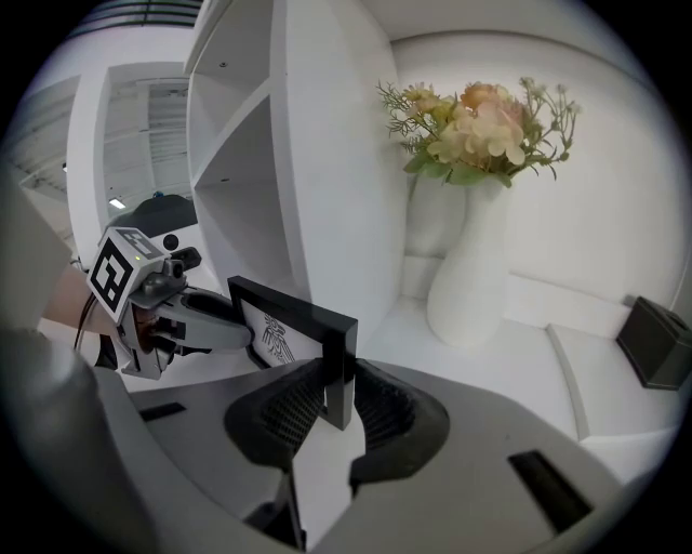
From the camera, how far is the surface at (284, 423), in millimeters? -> about 62 mm
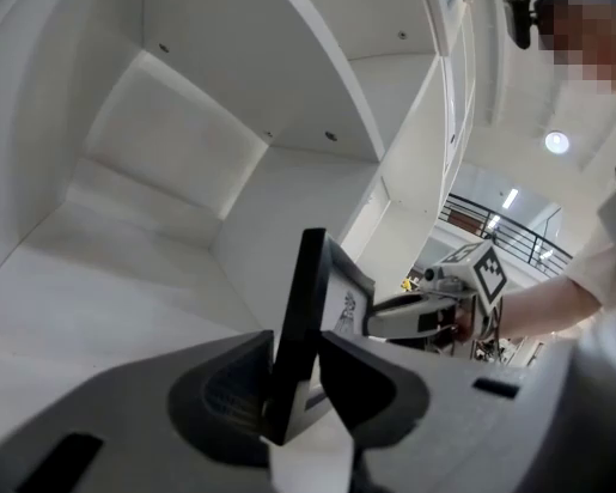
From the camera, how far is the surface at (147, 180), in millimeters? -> about 217 mm
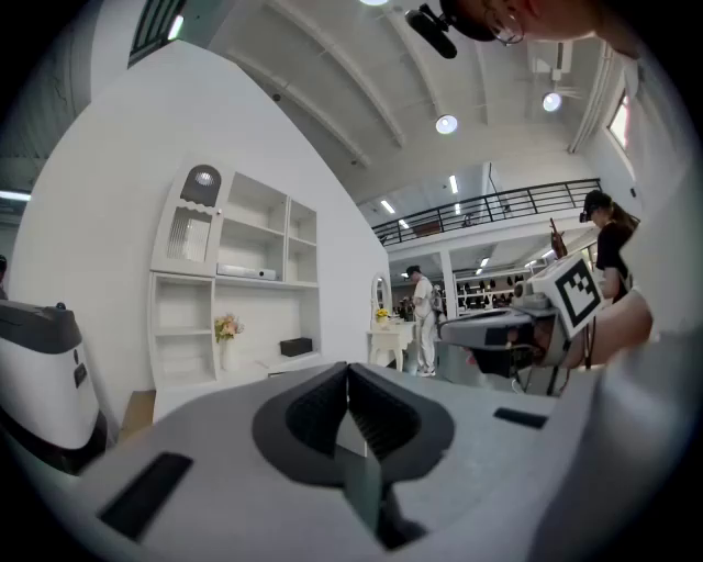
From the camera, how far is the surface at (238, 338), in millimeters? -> about 899 mm
